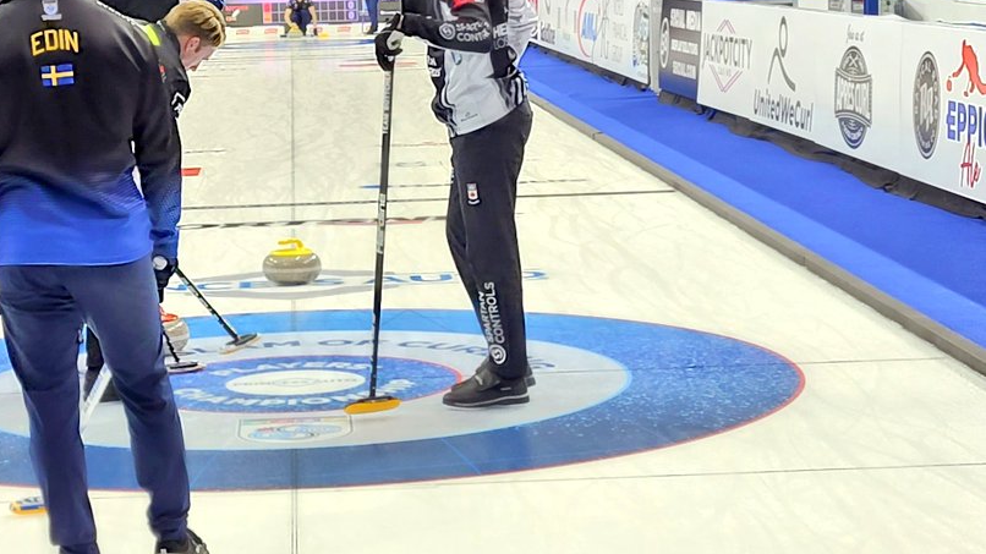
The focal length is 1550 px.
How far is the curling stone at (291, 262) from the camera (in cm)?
767.2
